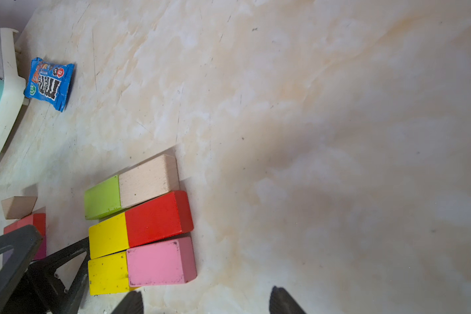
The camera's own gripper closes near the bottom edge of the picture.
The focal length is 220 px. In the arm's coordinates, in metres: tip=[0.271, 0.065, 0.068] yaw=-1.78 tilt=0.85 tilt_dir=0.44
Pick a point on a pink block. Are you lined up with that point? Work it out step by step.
Pink block: at (161, 262)
Where the gripper would land if lowered straight down: (258, 274)
Gap right in the image ≈ -0.071 m
Gap up in the image ≈ 0.001 m
Image right, in the arm's axes = (cos(yaw), sin(yaw)) = (cos(-1.78), sin(-1.78)) = (-0.208, -0.978)
Image up, in the arm's axes = (-sin(yaw), cos(yaw)) = (0.978, -0.208)
Move = gap right × image right + gap up × image up = -0.071 × (-0.208, -0.978) + 0.001 × (0.978, -0.208) = (0.016, 0.069) m
Target = tip + move = (0.271, 0.065) + (0.016, 0.069) = (0.287, 0.134) m
Distance to move = √(0.016² + 0.069²) = 0.071 m
Lined up (within 0.02 m)? 0.071 ≥ 0.02, so no
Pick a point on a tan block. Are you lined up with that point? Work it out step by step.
Tan block: at (152, 180)
Where the gripper would land if lowered straight down: (258, 274)
Gap right in the image ≈ -0.083 m
Gap up in the image ≈ 0.061 m
Image right, in the arm's axes = (cos(yaw), sin(yaw)) = (cos(-1.78), sin(-1.78)) = (-0.208, -0.978)
Image up, in the arm's axes = (-sin(yaw), cos(yaw)) = (0.978, -0.208)
Move = gap right × image right + gap up × image up = -0.083 × (-0.208, -0.978) + 0.061 × (0.978, -0.208) = (0.077, 0.068) m
Target = tip + move = (0.271, 0.065) + (0.077, 0.068) = (0.348, 0.133) m
Distance to move = √(0.077² + 0.068²) = 0.103 m
Lined up (within 0.02 m)? 0.103 ≥ 0.02, so no
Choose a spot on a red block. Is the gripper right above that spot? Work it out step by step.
Red block: at (161, 218)
Where the gripper would land if lowered straight down: (258, 274)
Gap right in the image ≈ -0.072 m
Gap up in the image ≈ 0.032 m
Image right, in the arm's axes = (cos(yaw), sin(yaw)) = (cos(-1.78), sin(-1.78)) = (-0.208, -0.978)
Image up, in the arm's axes = (-sin(yaw), cos(yaw)) = (0.978, -0.208)
Move = gap right × image right + gap up × image up = -0.072 × (-0.208, -0.978) + 0.032 × (0.978, -0.208) = (0.046, 0.064) m
Target = tip + move = (0.271, 0.065) + (0.046, 0.064) = (0.317, 0.129) m
Distance to move = √(0.046² + 0.064²) = 0.079 m
Lined up (within 0.02 m)? 0.079 ≥ 0.02, so no
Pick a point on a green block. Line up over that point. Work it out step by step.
Green block: at (101, 196)
Where the gripper would land if lowered straight down: (258, 274)
Gap right in the image ≈ -0.156 m
Gap up in the image ≈ 0.052 m
Image right, in the arm's axes = (cos(yaw), sin(yaw)) = (cos(-1.78), sin(-1.78)) = (-0.208, -0.978)
Image up, in the arm's axes = (-sin(yaw), cos(yaw)) = (0.978, -0.208)
Move = gap right × image right + gap up × image up = -0.156 × (-0.208, -0.978) + 0.052 × (0.978, -0.208) = (0.083, 0.142) m
Target = tip + move = (0.271, 0.065) + (0.083, 0.142) = (0.354, 0.207) m
Distance to move = √(0.083² + 0.142²) = 0.164 m
Lined up before moving (within 0.02 m)? 0.164 ≥ 0.02, so no
